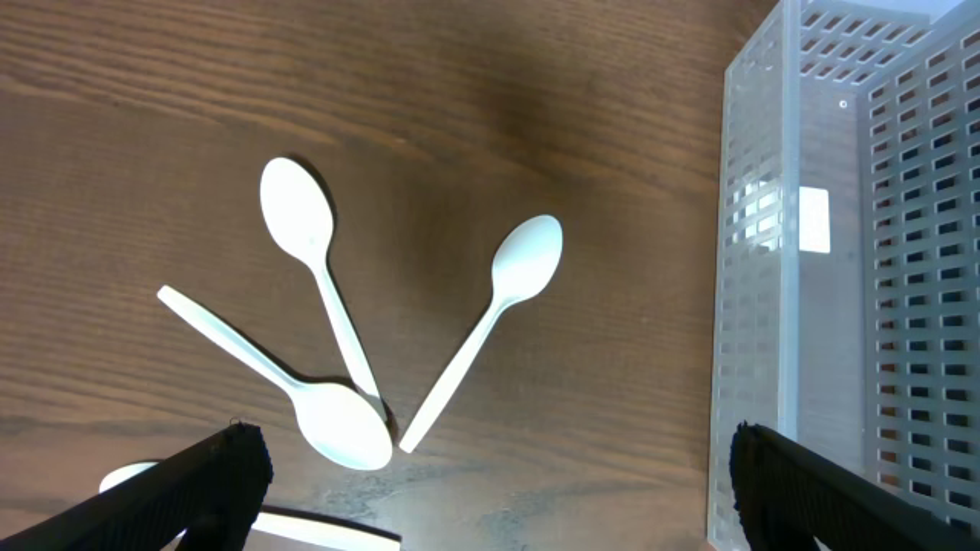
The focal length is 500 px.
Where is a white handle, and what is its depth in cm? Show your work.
Pixel: (450, 377)
Opposite edges: (404, 449), (500, 305)
Span in the image = √((500 − 404)² + (449 − 305)²) = 173 px
Physical span ≈ 10.3 cm
Depth = focal length × physical span ÷ span in the image = 500 × 10.3 ÷ 173 = 29.8 cm
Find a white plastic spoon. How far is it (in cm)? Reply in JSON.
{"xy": [529, 253], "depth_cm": 31.4}
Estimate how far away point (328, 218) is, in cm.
30.3
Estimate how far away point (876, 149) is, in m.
0.339
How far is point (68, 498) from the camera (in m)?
0.271
